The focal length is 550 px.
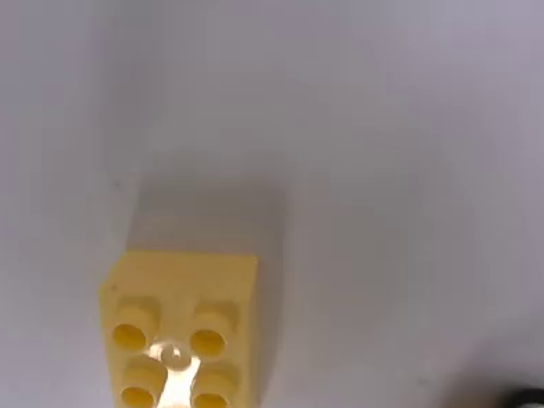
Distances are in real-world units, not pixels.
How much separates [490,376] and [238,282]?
6.5cm

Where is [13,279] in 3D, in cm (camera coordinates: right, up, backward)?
(-6.3, -1.8, -12.8)

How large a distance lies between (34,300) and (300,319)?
6.6cm

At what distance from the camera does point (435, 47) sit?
0.10 metres

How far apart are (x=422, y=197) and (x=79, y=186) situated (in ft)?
0.24

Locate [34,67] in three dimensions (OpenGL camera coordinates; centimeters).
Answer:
(-4.7, 2.7, -10.7)

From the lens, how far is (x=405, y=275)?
0.388 ft

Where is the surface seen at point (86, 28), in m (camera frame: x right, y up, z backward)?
(-0.035, 0.033, -0.103)

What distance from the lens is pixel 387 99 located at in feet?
0.34

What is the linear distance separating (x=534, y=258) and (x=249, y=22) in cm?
7.4

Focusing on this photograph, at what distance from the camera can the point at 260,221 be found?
0.12 metres

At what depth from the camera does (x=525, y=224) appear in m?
0.11

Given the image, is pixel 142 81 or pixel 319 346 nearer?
pixel 142 81

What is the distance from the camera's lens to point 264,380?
134 mm

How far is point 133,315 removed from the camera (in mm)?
105

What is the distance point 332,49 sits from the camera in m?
0.10

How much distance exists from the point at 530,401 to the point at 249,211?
0.08 meters

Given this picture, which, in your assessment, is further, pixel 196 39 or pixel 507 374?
pixel 507 374

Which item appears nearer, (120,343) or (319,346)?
(120,343)

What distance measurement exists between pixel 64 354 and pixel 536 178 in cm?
11.7

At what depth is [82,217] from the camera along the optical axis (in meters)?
0.12
